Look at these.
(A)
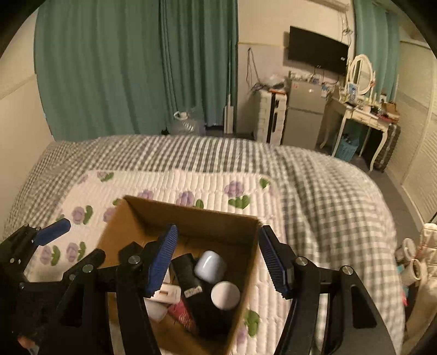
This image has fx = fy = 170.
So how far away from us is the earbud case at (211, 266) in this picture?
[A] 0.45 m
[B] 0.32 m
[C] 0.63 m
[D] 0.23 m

D

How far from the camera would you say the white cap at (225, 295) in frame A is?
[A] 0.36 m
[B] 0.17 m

B

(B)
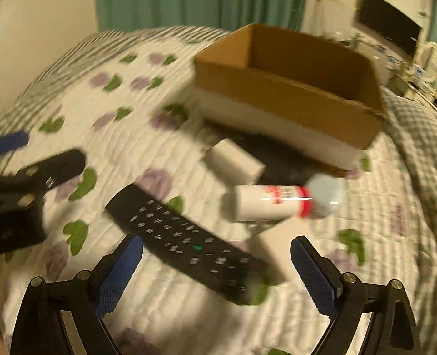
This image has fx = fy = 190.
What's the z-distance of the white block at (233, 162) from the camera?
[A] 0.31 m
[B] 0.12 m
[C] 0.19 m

C

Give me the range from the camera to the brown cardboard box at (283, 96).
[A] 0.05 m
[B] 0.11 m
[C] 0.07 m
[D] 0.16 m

D

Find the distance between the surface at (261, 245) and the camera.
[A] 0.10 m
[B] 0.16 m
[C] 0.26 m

B

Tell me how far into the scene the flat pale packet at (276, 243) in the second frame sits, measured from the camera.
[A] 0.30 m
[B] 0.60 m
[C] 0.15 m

C

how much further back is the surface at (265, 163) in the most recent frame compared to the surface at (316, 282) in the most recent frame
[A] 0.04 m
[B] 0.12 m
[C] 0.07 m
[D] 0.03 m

B

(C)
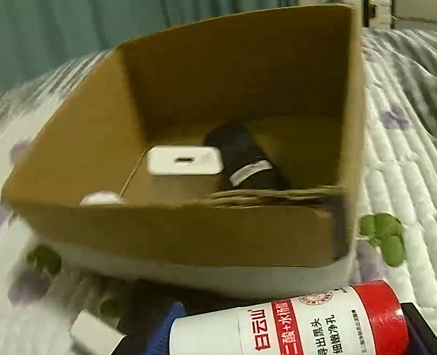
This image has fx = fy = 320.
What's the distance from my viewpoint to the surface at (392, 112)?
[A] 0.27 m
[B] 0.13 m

A

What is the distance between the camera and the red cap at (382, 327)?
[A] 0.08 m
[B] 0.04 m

A

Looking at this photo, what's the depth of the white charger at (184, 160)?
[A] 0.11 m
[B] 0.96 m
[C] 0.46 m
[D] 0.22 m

D

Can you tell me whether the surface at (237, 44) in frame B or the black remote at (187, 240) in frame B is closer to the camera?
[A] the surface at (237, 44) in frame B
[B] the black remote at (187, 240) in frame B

B

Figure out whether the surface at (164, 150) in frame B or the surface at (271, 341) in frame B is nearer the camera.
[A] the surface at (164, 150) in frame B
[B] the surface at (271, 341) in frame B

B

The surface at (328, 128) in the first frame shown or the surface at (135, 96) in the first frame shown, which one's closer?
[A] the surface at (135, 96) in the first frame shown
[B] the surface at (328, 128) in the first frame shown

A

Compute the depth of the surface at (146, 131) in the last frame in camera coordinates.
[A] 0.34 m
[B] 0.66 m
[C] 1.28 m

A

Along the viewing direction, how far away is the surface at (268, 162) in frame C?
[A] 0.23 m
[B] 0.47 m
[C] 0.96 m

A

